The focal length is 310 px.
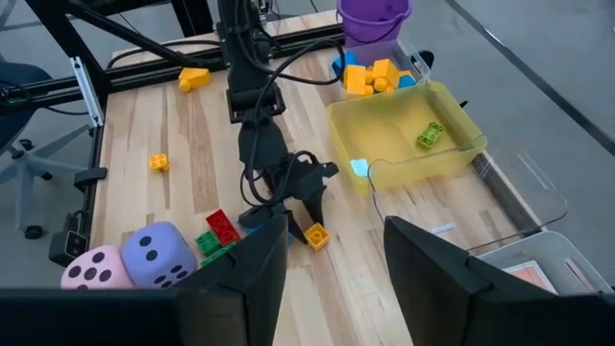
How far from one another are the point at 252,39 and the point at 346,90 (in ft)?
0.83

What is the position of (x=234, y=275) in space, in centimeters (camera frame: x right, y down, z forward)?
(-1.5, 2.1, 6.3)

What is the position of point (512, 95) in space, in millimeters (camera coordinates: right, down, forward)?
(1287, -492, 1944)

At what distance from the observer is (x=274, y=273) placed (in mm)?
82

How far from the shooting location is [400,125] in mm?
675

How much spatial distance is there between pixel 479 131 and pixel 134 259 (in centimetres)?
61.1

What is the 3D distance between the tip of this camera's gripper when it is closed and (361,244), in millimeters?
436

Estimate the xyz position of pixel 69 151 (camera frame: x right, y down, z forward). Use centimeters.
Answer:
(-131.9, -12.5, 171.0)

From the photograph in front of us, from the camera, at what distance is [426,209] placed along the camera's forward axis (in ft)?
1.83

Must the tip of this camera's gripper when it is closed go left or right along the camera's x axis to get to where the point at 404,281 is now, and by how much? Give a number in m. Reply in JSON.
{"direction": "right", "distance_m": 0.017}

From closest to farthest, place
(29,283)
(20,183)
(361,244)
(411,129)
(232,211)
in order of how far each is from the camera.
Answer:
(361,244) → (232,211) → (411,129) → (29,283) → (20,183)

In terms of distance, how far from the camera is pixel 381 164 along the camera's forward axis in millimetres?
516

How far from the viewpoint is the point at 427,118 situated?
681 millimetres

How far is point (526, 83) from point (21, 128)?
106.86 inches

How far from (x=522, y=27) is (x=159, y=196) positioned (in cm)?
286.1

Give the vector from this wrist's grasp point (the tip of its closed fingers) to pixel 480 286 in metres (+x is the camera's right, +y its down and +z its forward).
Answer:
(0.023, 0.003, -0.050)

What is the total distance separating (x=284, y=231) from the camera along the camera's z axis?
95 mm

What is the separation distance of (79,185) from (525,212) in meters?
0.83

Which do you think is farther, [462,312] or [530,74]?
[530,74]

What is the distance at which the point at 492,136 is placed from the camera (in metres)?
1.75

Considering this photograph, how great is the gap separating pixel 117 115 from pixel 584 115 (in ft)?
7.72

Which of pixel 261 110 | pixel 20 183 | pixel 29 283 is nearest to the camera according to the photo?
pixel 261 110

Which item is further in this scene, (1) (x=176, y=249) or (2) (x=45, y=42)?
(2) (x=45, y=42)

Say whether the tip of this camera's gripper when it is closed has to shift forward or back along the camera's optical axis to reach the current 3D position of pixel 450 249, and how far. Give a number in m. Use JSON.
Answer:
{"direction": "back", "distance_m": 0.032}

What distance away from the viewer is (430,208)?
560 mm

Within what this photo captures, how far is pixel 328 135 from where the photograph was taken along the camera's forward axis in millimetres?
668

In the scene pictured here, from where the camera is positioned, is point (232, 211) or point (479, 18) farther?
point (479, 18)
